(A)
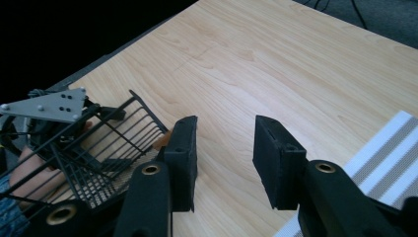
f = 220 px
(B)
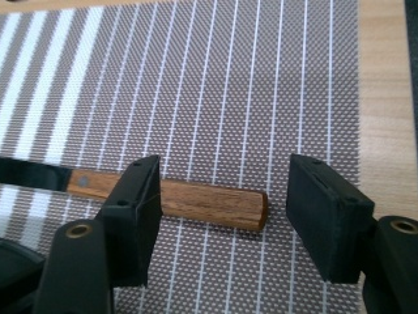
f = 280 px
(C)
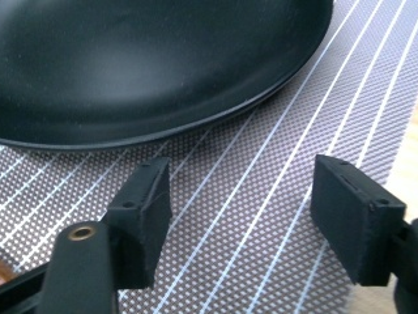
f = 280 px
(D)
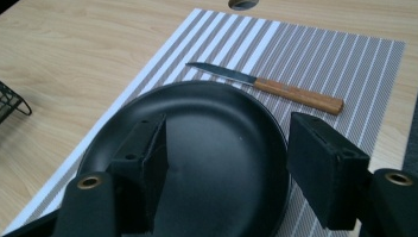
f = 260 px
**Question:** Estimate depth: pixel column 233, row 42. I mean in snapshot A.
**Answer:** The estimated depth of pixel column 233, row 42 from the camera is 433 millimeters.

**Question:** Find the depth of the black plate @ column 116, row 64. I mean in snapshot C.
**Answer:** The distance between the lens and the black plate @ column 116, row 64 is 157 millimeters.

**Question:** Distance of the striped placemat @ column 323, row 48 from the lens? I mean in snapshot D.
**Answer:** The distance from the camera to the striped placemat @ column 323, row 48 is 325 millimeters.

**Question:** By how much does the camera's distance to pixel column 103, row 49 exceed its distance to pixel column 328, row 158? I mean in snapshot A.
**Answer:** Along the viewing axis, pixel column 103, row 49 lies beyond pixel column 328, row 158 by 994 millimeters.

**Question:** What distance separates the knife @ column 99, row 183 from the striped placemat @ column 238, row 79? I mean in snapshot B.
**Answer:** The distance from the knife @ column 99, row 183 to the striped placemat @ column 238, row 79 is 89 millimeters.

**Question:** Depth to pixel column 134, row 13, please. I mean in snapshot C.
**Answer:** Looking through the camera, pixel column 134, row 13 is about 177 millimeters away.

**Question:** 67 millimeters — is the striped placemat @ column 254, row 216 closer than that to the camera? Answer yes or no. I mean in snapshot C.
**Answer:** No.

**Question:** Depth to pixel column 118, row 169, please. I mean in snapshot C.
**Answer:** The depth of pixel column 118, row 169 is 127 millimeters.

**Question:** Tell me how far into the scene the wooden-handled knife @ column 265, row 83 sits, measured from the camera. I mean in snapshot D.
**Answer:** The scene depth at the wooden-handled knife @ column 265, row 83 is 301 millimeters.

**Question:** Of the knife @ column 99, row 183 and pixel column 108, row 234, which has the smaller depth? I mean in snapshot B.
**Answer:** Between pixel column 108, row 234 and the knife @ column 99, row 183, the nearer to the camera turns out to be pixel column 108, row 234.

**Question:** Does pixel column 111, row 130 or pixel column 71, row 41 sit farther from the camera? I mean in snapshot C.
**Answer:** Between pixel column 111, row 130 and pixel column 71, row 41, the object deeper in the scene is pixel column 71, row 41.

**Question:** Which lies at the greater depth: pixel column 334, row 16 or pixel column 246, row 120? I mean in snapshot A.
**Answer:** Comparing pixel column 246, row 120 and pixel column 334, row 16, the more distant object is pixel column 334, row 16.

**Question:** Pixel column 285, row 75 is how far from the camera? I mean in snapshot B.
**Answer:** From the lens, pixel column 285, row 75 is about 146 millimeters away.

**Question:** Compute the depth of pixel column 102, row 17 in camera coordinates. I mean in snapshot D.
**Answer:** From the lens, pixel column 102, row 17 is about 483 millimeters away.

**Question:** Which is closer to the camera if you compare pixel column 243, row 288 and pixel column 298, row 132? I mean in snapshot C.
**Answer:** Looking at pixel column 243, row 288 and pixel column 298, row 132, what sits nearer the lens is pixel column 243, row 288.

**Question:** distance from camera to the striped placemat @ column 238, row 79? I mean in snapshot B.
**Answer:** The striped placemat @ column 238, row 79 appears at a camera distance of 151 millimeters.

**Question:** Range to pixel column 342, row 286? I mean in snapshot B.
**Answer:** Pixel column 342, row 286 has a depth from the camera of 114 millimeters.

